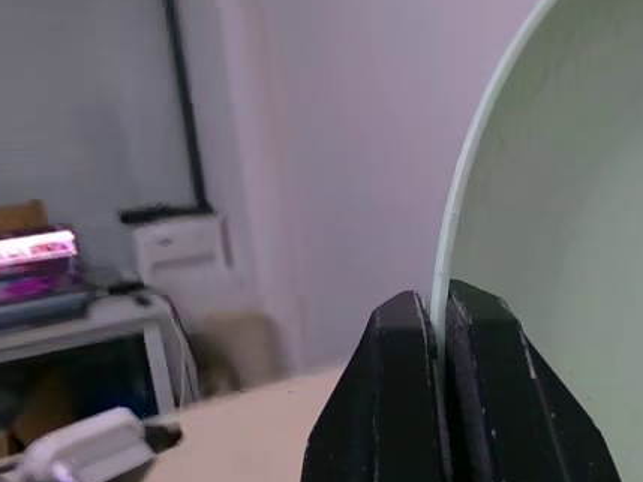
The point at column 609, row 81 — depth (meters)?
Estimated at 0.117 m.
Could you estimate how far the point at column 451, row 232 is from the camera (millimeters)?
Around 89 mm.
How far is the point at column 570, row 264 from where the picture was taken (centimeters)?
Roughly 11.6 cm from the viewpoint.
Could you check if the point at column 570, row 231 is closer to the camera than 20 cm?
yes
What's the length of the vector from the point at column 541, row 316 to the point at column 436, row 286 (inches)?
1.6 in
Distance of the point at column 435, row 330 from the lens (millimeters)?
I'd say 81 mm.
